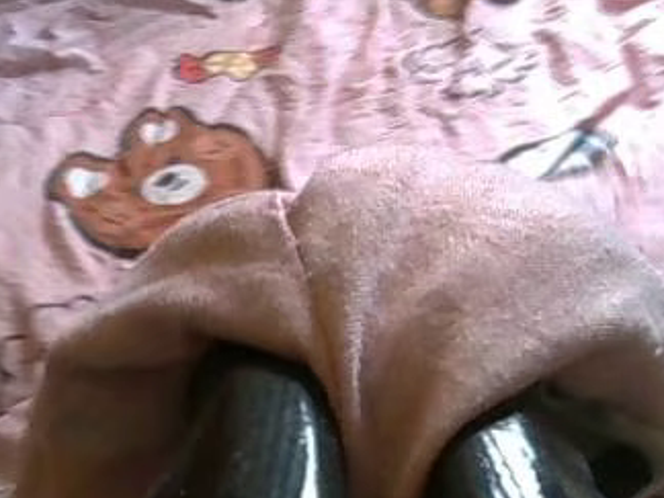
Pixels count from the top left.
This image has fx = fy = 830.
Question: Camera distance of point [244, 289], in centimeters? Return JSON.
Answer: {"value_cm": 7.8}

Question: how far away is point [349, 222] from the camera in this shot
Answer in centimeters. Return JSON.
Answer: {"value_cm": 8.4}

Question: Kindly provide the distance between point [412, 468] and point [449, 64]. Answer in centimeters. Return JSON.
Answer: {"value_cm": 80.8}

